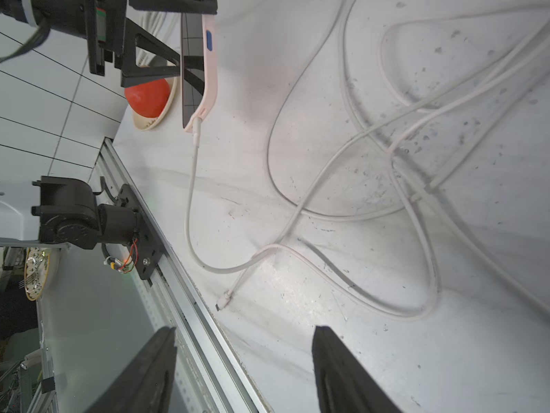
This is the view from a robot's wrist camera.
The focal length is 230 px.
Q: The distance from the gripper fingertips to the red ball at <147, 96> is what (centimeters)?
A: 42.6
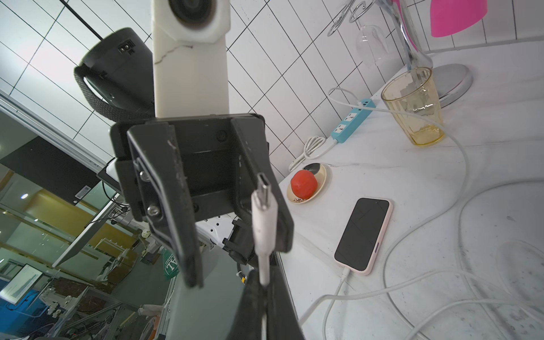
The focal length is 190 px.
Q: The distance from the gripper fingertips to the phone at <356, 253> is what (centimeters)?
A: 34.6
